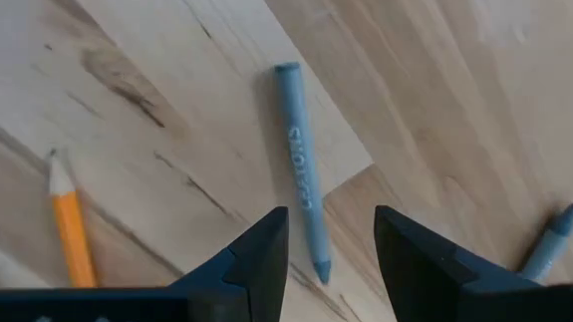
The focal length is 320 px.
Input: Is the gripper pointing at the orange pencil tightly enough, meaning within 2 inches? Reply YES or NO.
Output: NO.
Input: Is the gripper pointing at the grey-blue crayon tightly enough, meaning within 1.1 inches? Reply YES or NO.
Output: YES.
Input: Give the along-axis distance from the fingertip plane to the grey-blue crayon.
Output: I'd say 0.4 inches.
